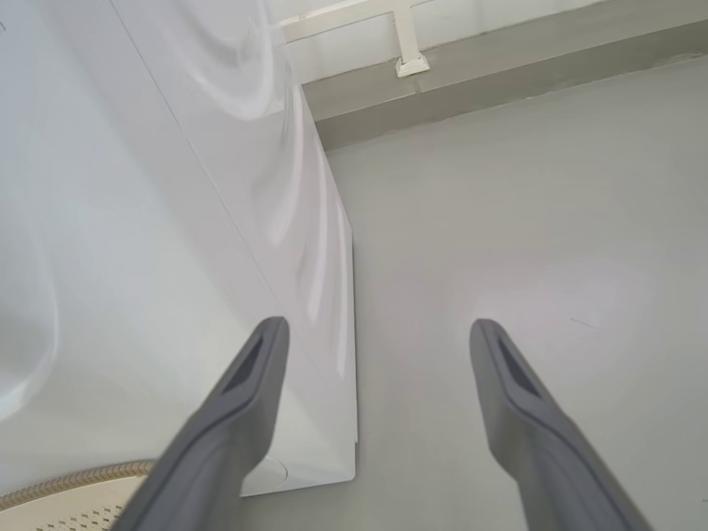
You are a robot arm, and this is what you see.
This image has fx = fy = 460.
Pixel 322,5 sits nine hundred forty-four millimetres from the camera.
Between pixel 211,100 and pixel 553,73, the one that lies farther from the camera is pixel 553,73.
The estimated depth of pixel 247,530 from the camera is four hundred sixty-four millimetres.
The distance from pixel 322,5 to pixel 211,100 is seven hundred eighty-two millimetres.
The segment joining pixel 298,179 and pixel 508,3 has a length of eight hundred fifty-nine millimetres.
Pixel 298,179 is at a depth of four hundred seventy-two millimetres.
